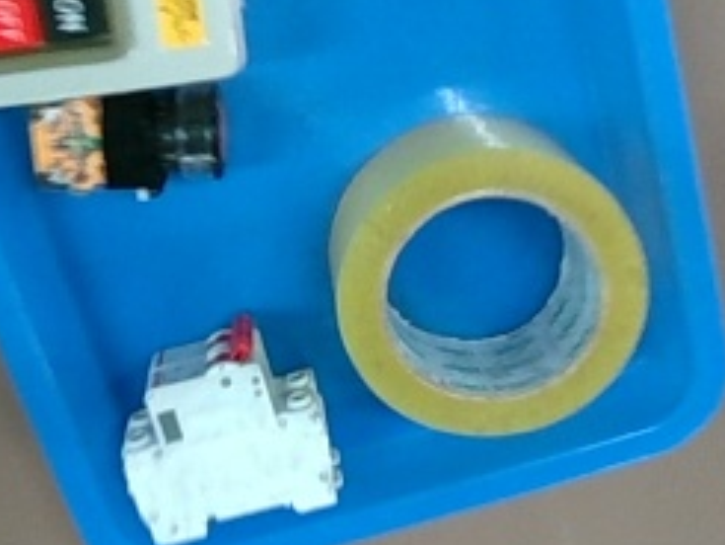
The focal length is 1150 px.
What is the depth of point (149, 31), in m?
0.36
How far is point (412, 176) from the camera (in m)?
0.39
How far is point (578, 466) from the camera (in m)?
0.46
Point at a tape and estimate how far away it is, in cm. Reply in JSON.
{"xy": [519, 380], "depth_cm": 42.9}
